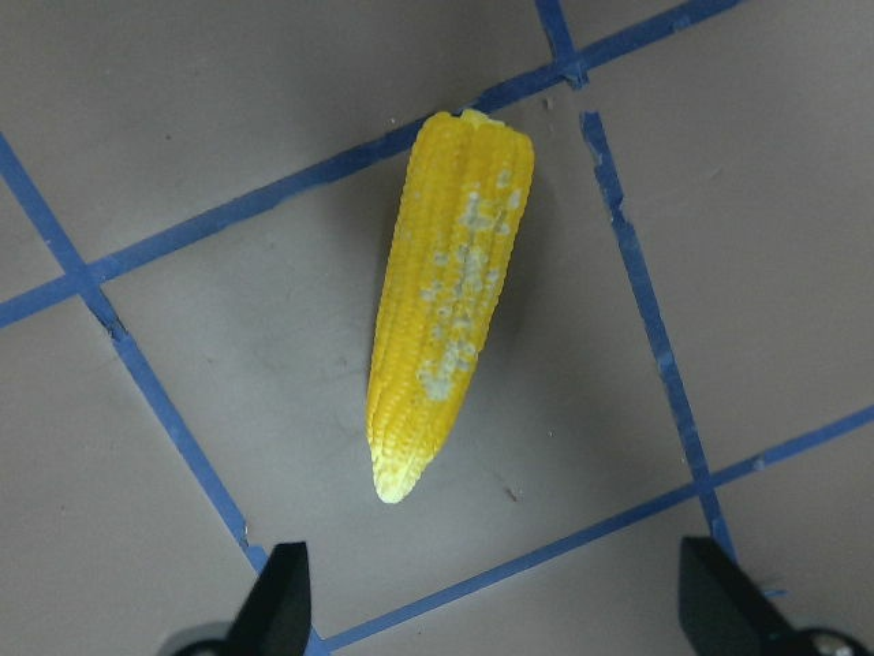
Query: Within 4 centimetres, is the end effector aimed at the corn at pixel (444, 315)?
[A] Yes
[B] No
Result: [B] No
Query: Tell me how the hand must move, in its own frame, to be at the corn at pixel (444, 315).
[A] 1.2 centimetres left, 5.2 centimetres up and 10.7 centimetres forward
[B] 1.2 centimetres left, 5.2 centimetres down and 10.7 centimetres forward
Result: [A] 1.2 centimetres left, 5.2 centimetres up and 10.7 centimetres forward
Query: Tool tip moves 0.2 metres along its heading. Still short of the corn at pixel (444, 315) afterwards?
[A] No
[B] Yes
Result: [A] No
